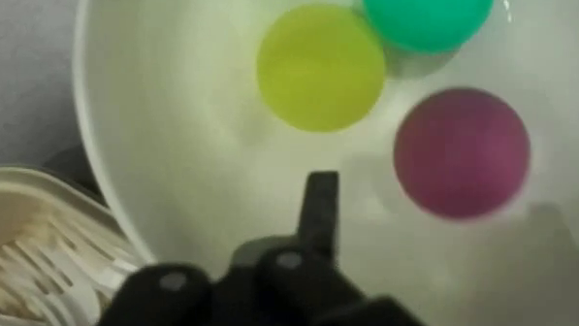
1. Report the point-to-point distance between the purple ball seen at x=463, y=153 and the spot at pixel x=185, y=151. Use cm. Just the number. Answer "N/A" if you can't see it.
8.7
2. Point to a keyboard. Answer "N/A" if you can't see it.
N/A
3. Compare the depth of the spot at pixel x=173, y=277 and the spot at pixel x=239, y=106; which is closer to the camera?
spot at pixel x=173, y=277
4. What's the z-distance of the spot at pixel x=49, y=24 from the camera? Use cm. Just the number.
24.2
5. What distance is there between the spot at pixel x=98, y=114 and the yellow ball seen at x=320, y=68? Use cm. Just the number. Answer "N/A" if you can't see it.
6.5
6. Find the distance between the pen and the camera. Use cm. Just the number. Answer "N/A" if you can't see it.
N/A
